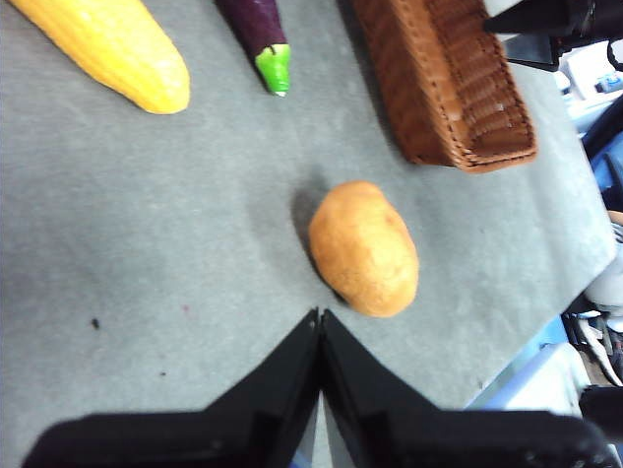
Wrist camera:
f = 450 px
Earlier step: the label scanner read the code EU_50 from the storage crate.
If you measured straight from the potato seen at (x=363, y=248) to the spot at pixel (x=96, y=243) with a ruler, what would you get in cm? Digits only.

14.2

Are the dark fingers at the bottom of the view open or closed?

They look closed.

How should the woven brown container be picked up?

Gently, by its rim.

Camera-to-potato seen at (x=363, y=248) range in cm? Digits only.

26.6

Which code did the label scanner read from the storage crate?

The scanner read the code EU_50.

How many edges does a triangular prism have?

A triangular prism has nine edges.

checking depth order, the spot at pixel (x=400, y=386) or the spot at pixel (x=161, y=324) nearer the camera?

spot at pixel (x=400, y=386)

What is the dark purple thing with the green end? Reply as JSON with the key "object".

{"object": "eggplant"}

